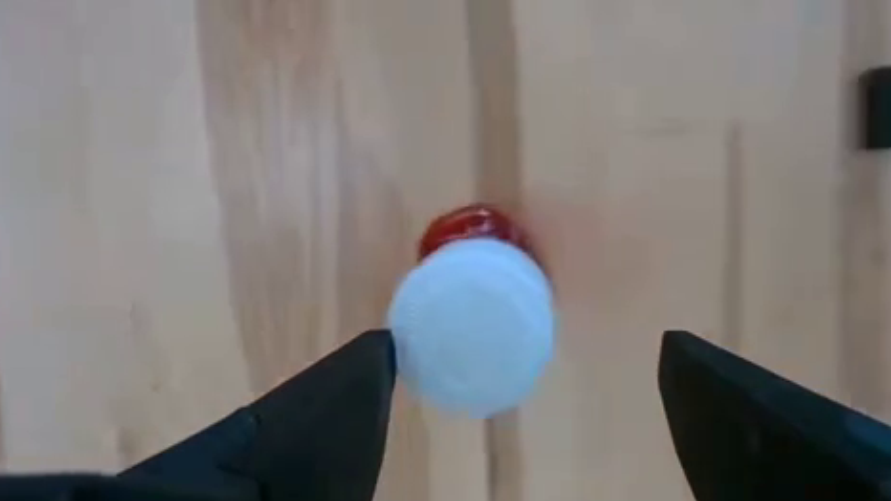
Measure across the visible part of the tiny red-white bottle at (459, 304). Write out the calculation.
Physical size ≈ 2.8 cm
Endpoints: (403, 278), (552, 347)
Size in the image = √((552 − 403)² + (347 − 278)²) = 164 px
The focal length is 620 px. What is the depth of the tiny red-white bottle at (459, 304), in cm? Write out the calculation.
Depth = focal length × physical size ÷ size in the image = 620 × 2.8 ÷ 164 = 10.6 cm
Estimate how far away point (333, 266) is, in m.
0.212
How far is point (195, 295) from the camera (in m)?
0.216
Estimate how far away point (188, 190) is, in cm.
21.1
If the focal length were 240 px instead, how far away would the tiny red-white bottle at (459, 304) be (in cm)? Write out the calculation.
Depth = focal length × physical size ÷ size in the image = 240 × 2.8 ÷ 164 = 4.1 cm
